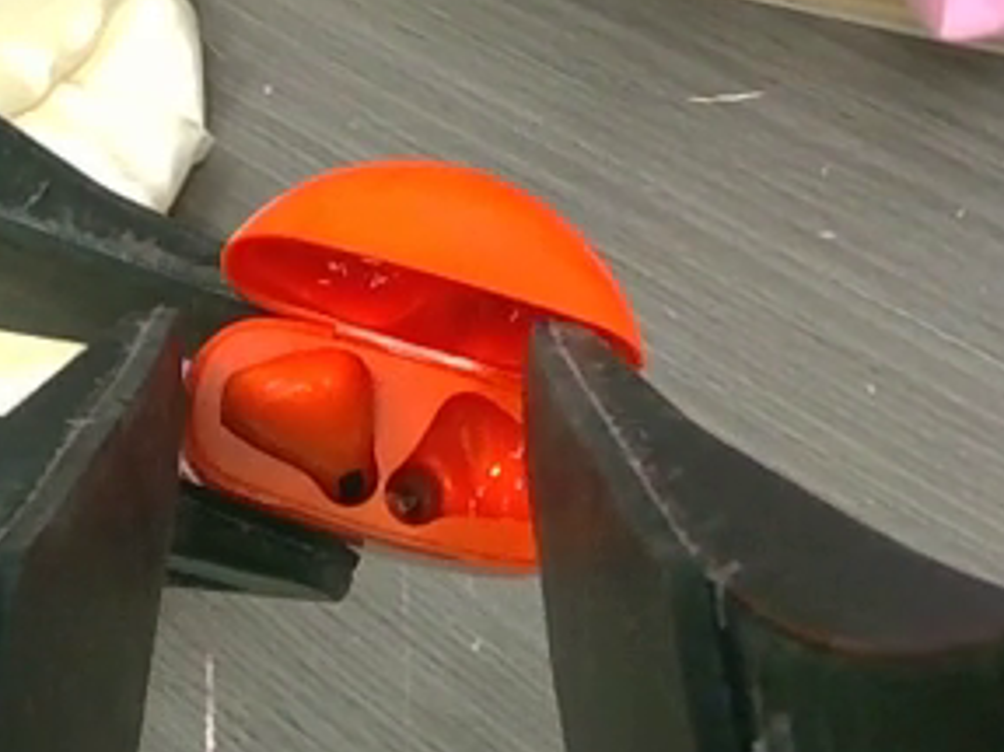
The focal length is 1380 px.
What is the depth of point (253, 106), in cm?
48.8
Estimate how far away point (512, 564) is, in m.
0.152
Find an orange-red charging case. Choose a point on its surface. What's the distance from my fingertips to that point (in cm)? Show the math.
Where the fingertips would meet: at (349, 348), depth ≈ 14.9 cm
Orange-red charging case: at (355, 410), depth ≈ 15.0 cm
Forward = object depth - fingertip depth = 15.0 - 14.9 = 0.1 cm
Right of the fingertips ≈ 0.1 cm
Down from the fingertips ≈ 0.7 cm
Distance = √(forward² + right² + down²) = √(0.1² + 0.1² + 0.7²) = 0.7 cm
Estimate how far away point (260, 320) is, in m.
0.155
